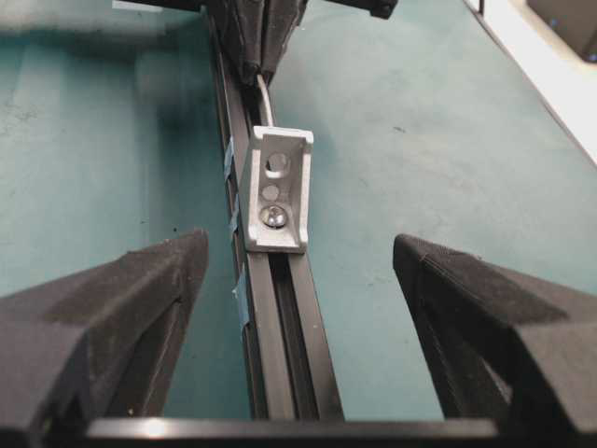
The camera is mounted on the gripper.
Of pixel (344, 114) and pixel (270, 225), the more remote from the camera is pixel (344, 114).
The camera sees the fitting located at (277, 191) at a depth of 193 mm.
Between pixel (485, 64) and pixel (553, 222), the object deeper in the scene is pixel (485, 64).
The z-distance from the camera to pixel (524, 287) is 110 mm.
